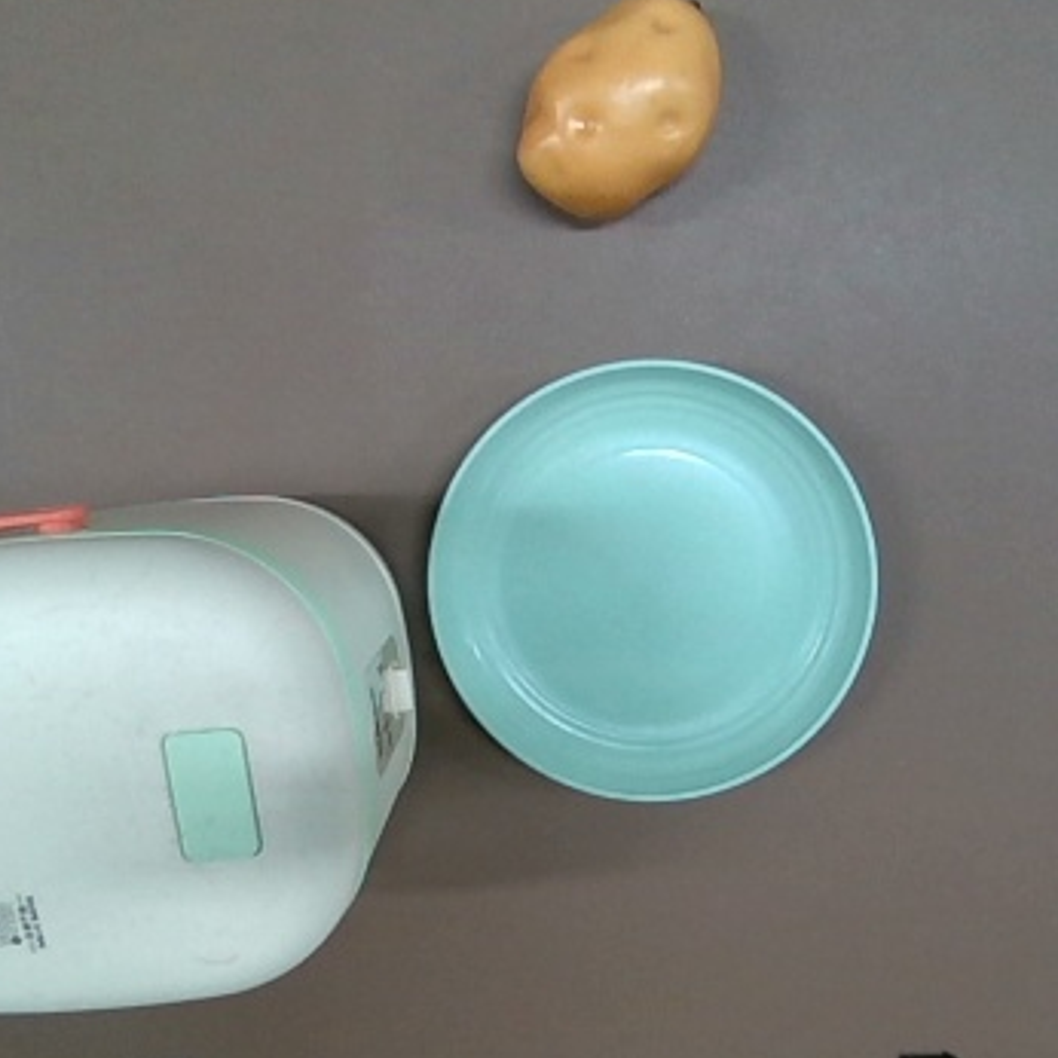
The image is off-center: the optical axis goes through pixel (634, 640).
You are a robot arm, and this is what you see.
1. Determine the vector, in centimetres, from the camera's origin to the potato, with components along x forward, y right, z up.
(45.1, -0.3, 20.5)
